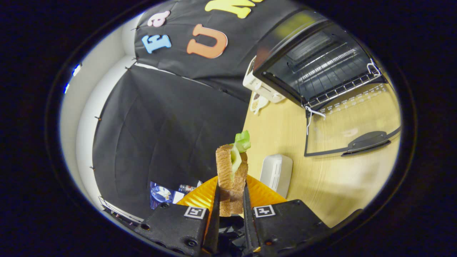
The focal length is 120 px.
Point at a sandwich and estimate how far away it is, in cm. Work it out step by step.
Location: (230, 152)
Opposite edges: (217, 173), (247, 173)
Apparent span = 247 − 217 = 30 px
True span ≈ 2.9 cm
Depth = focal length × true span / apparent span = 120 × 2.9 / 30 = 11.6 cm
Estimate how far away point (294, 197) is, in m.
0.189
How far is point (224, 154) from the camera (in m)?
0.114
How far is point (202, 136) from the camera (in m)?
0.939
